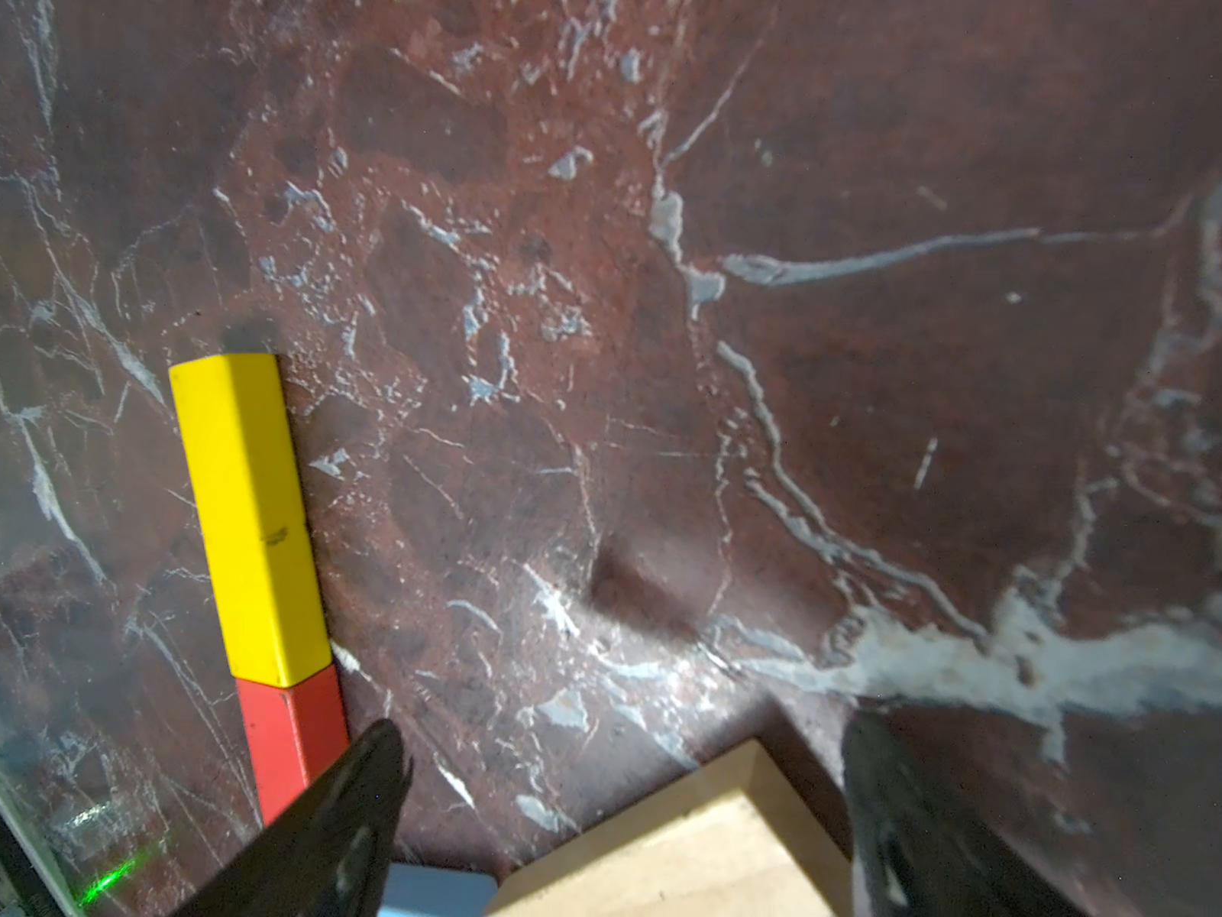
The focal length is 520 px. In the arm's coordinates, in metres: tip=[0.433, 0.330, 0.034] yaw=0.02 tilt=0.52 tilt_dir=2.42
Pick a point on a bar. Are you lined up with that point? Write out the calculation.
Bar: pixel (693, 843)
Spot straight below the gripper: (659, 686)
Offset right in the picture: about 0.012 m
Offset up in the picture: about -0.020 m
Picture right, in the arm's axes = (cos(yaw), sin(yaw)) = (cos(0.02), sin(0.02)) = (1.000, 0.020)
Picture up, in the arm's axes = (-sin(yaw), cos(yaw)) = (-0.020, 1.000)
Move = offset right * picture right + offset up * picture up = 0.012 * (1.000, 0.020) + (-0.020) * (-0.020, 1.000) = (0.012, -0.020) m
Target = tip + move = (0.433, 0.330) + (0.012, -0.020) = (0.445, 0.310) m
Length of the move = sqrt(0.012^2 + (-0.020)^2) = 0.023 m
Lined up (within 0.02 m)? 0.023 >= 0.02, so no
